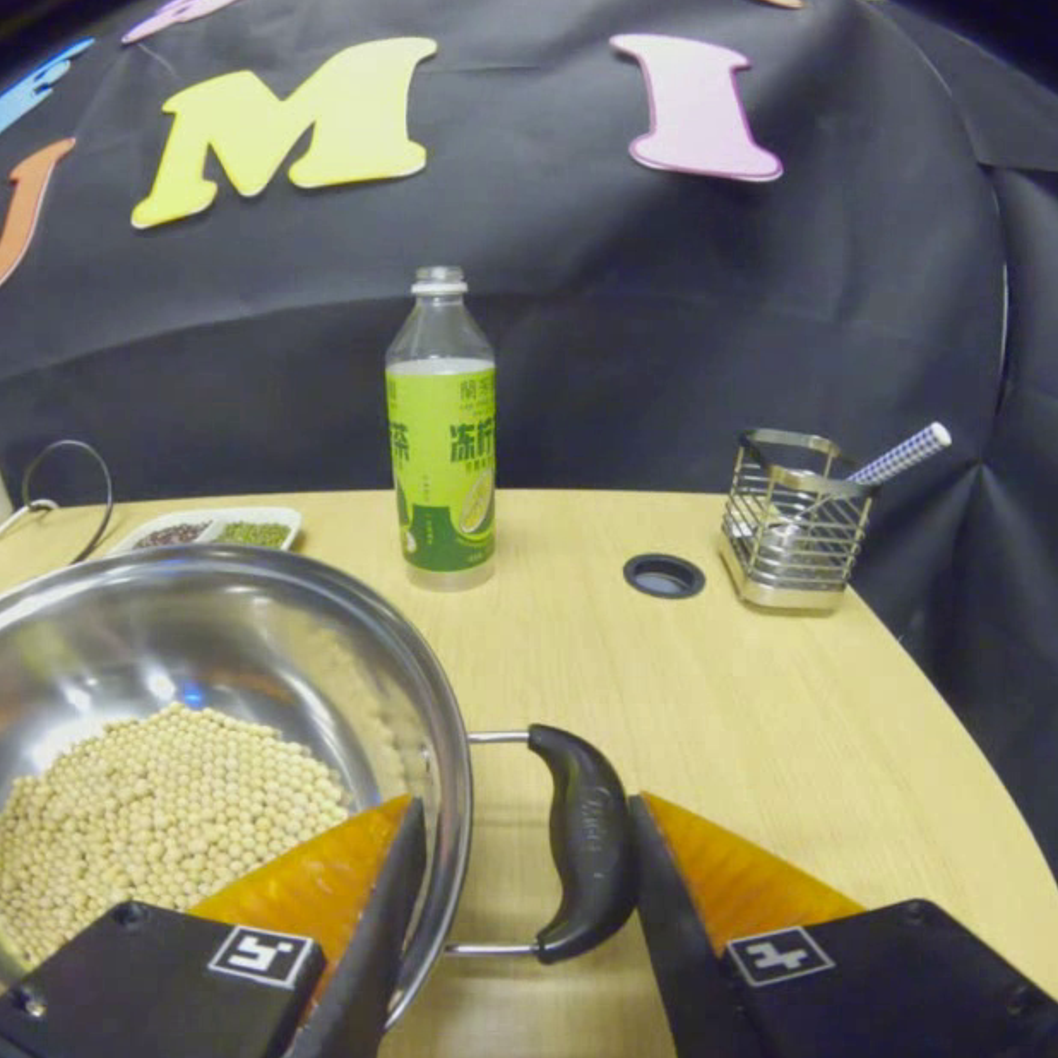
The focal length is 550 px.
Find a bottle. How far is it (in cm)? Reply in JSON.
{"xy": [442, 435], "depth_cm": 28.7}
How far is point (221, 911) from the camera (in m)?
0.078
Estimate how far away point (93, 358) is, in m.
0.454
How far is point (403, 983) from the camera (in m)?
0.082
